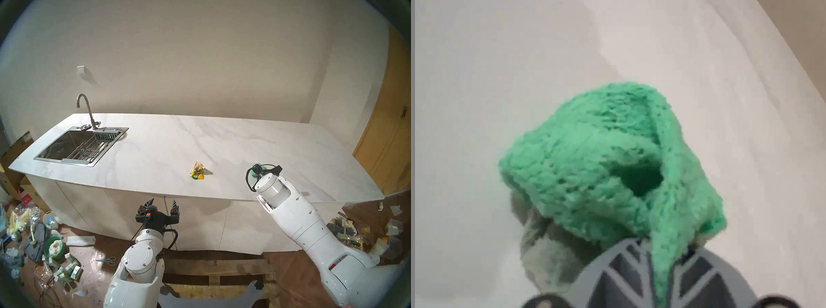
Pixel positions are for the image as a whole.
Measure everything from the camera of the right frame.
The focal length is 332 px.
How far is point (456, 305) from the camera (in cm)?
8.8
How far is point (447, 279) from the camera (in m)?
0.090
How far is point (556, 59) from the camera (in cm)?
16.4
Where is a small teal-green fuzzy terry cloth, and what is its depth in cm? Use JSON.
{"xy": [609, 163], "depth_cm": 10.2}
